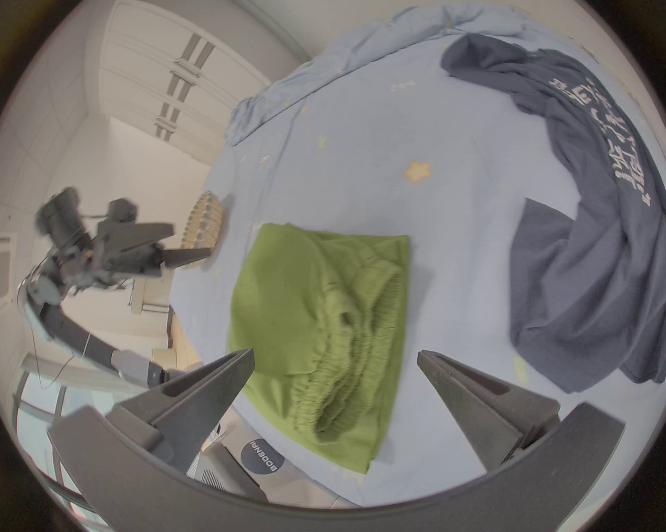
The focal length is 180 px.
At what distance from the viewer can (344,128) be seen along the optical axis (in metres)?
0.297

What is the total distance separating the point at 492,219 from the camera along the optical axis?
0.452 feet

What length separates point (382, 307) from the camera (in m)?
0.153

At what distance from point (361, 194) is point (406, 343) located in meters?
0.194

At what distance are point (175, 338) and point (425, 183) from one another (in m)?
3.558

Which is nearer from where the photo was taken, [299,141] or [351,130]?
[351,130]

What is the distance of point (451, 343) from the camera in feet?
0.450

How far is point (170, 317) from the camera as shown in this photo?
241.9 centimetres

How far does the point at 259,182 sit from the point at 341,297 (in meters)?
0.433

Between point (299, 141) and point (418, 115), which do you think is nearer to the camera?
point (418, 115)

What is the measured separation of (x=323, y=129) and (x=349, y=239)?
0.308m

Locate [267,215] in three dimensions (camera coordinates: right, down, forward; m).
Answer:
(-0.138, -0.108, 0.360)

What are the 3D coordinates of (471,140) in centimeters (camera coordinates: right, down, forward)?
(17.5, -15.8, 16.0)

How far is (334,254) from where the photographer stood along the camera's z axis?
17.9 cm

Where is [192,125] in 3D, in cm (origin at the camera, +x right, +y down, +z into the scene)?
(-131.7, -133.0, 113.4)

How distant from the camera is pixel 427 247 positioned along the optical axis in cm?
17.2

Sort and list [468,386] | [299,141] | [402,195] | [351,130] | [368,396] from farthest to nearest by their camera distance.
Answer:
[299,141] > [351,130] > [402,195] > [368,396] > [468,386]

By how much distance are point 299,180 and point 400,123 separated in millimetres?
208

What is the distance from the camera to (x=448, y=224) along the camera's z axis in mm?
163

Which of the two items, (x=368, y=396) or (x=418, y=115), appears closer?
(x=368, y=396)

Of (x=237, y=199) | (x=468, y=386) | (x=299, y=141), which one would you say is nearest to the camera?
(x=468, y=386)

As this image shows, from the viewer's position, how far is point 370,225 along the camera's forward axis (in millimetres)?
217

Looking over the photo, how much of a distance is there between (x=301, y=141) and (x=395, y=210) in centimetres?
32.2
